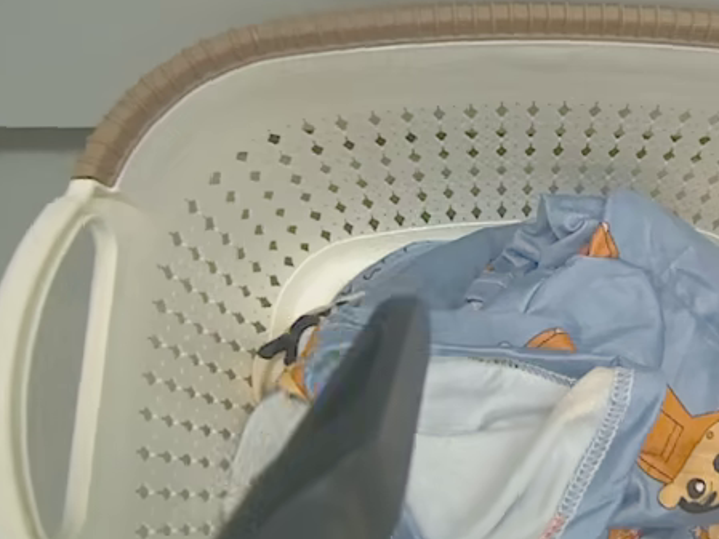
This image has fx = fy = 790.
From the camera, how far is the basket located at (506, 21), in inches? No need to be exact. 9
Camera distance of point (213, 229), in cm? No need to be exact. 29
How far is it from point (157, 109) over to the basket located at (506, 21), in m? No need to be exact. 0.11
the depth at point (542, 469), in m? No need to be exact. 0.24
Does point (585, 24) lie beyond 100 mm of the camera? yes
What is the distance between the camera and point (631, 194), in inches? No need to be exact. 11
